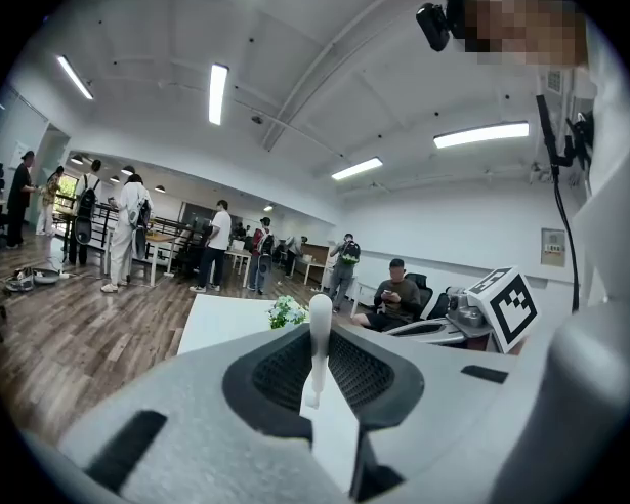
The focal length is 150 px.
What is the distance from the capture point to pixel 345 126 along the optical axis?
236.0 centimetres

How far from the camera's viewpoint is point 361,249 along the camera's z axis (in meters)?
4.080

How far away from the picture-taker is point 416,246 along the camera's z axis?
9.494ft

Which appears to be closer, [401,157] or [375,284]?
[401,157]

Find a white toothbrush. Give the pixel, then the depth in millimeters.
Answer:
(320, 341), 87 millimeters

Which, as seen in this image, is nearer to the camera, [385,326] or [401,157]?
[385,326]

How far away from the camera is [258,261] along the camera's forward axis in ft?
10.548

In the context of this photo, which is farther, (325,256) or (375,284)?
(325,256)

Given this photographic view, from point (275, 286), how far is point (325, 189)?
3234 millimetres

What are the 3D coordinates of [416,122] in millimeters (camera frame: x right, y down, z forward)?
(1591, -2050, 1725)

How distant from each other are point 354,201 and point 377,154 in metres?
1.866

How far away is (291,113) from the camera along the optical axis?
7.582 ft

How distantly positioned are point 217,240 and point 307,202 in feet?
8.923

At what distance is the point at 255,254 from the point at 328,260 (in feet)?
7.432

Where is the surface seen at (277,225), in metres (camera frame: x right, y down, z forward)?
(-1.458, -1.004, 5.806)

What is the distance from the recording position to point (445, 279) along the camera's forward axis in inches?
92.74

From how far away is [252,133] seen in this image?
121.37 inches

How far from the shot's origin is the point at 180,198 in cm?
393.9
